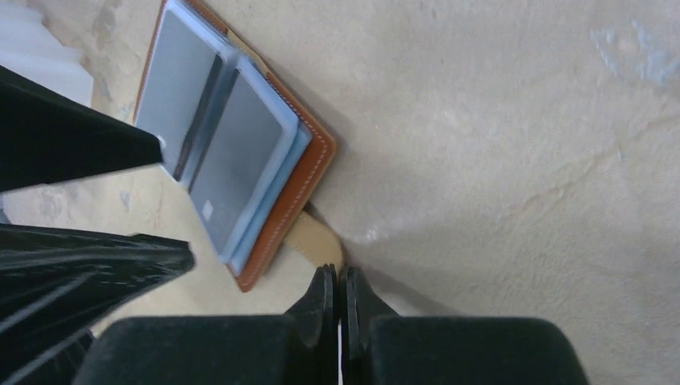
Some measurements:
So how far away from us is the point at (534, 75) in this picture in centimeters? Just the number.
11.4
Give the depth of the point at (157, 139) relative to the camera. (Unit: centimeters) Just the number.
17.8
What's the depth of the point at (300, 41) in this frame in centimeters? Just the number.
16.5
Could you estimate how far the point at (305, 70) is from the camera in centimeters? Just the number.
16.6
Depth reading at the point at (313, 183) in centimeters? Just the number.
15.7
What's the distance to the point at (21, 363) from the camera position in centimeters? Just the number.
11.3
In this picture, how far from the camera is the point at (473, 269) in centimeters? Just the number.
13.4
